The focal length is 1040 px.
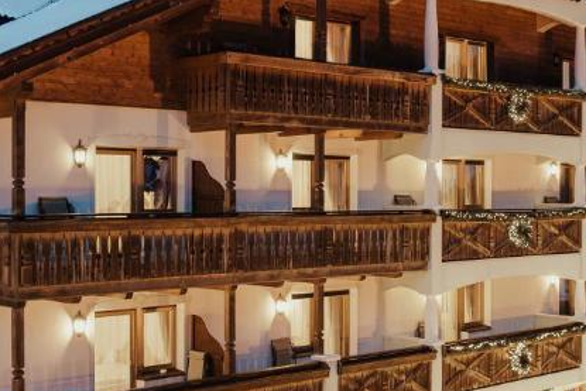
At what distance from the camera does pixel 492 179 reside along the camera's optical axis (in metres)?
23.6

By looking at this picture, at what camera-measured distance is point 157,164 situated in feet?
59.7

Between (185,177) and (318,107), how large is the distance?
2.64m

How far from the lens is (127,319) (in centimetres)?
1772

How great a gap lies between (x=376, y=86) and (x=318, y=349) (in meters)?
4.99

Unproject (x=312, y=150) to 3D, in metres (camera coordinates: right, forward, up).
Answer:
(0.39, 20.21, 0.87)

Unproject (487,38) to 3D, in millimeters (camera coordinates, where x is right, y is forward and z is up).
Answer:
(4420, 23604, 3541)

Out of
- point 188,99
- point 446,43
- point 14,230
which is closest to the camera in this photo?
point 14,230

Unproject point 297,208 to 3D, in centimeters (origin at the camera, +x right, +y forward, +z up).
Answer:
(9, 2038, -25)

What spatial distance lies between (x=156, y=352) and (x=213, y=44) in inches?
218

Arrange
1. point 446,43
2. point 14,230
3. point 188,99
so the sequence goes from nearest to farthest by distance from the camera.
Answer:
point 14,230 → point 188,99 → point 446,43

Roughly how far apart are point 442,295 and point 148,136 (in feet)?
25.7

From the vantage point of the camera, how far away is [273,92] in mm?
17863

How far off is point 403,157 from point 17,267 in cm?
910

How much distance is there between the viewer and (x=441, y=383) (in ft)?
66.9

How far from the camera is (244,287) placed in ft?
62.6

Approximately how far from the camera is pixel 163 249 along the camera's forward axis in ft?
53.9

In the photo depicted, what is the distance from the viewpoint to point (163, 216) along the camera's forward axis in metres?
16.5

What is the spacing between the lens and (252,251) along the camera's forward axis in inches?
690

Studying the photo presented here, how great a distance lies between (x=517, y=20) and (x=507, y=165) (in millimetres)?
3430

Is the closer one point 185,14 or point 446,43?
point 185,14

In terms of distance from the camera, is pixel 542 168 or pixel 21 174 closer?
pixel 21 174

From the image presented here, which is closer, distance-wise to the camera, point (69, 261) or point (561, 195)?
point (69, 261)
